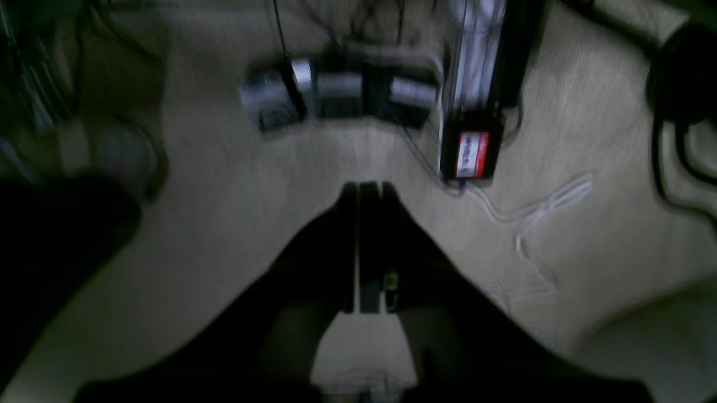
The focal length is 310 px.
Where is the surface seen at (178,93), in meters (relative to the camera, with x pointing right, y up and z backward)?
(-0.372, 0.222, -0.606)

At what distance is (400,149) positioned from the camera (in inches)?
26.12

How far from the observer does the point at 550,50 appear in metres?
0.554

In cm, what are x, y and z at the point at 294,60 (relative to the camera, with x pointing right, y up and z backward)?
(-13.0, 26.6, -56.1)

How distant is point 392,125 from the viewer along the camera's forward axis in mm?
620

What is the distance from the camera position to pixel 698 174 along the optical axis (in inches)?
26.77

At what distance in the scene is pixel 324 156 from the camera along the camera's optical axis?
0.678 meters

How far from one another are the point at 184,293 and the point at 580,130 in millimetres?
1143

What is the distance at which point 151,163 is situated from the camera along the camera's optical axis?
699 mm

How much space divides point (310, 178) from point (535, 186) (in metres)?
0.529

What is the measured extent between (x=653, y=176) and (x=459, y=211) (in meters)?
0.439

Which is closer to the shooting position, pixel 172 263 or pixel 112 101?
pixel 112 101

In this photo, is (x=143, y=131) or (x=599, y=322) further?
(x=599, y=322)

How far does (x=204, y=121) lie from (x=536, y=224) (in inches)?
32.18

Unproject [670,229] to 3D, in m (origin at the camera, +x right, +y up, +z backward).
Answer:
(0.783, -0.063, -0.766)

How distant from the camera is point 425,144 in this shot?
2.144 ft

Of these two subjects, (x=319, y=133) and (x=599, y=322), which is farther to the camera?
(x=599, y=322)

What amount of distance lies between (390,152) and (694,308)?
982 millimetres

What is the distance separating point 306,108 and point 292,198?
232 mm

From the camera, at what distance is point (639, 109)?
607mm

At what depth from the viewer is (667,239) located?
784 mm
